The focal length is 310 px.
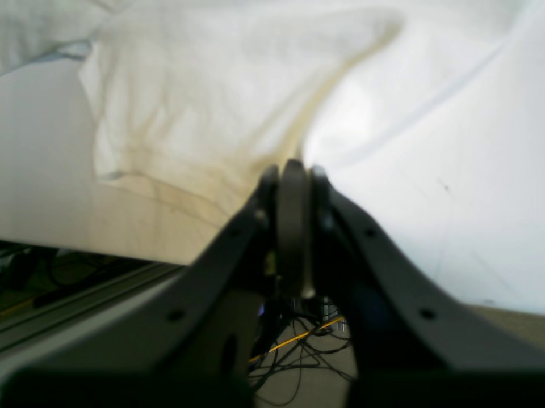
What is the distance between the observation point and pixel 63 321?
0.766 ft

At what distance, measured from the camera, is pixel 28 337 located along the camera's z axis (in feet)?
0.714

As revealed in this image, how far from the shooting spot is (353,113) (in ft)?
0.443

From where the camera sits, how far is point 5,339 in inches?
8.50

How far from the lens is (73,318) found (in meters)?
0.236
